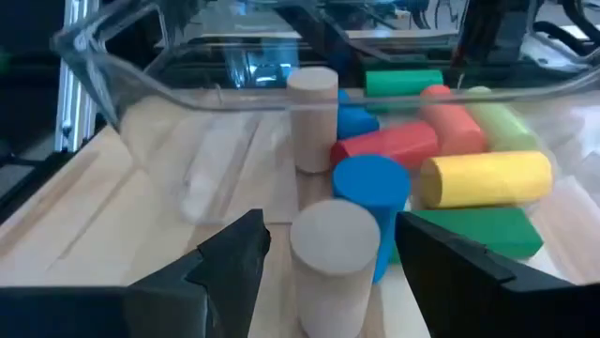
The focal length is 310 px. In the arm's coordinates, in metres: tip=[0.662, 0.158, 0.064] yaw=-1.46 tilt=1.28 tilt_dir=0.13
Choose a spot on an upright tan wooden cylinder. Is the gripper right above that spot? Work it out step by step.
Upright tan wooden cylinder: at (334, 263)
Spot straight below the gripper: (333, 223)
Gap right in the image: about -0.001 m
Gap up in the image: about -0.018 m
Image right, in the arm's axes = (cos(yaw), sin(yaw)) = (cos(-1.46), sin(-1.46)) = (0.111, -0.994)
Image up, in the arm's axes = (-sin(yaw), cos(yaw)) = (0.994, 0.111)
Move = gap right * image right + gap up * image up = -0.001 * (0.111, -0.994) + (-0.018) * (0.994, 0.111) = (-0.018, -0.001) m
Target = tip + move = (0.662, 0.158) + (-0.018, -0.001) = (0.644, 0.157) m
Distance to move = sqrt((-0.018)^2 + (-0.001)^2) = 0.018 m
Lined up (within 0.02 m)? 0.018 < 0.02, so yes
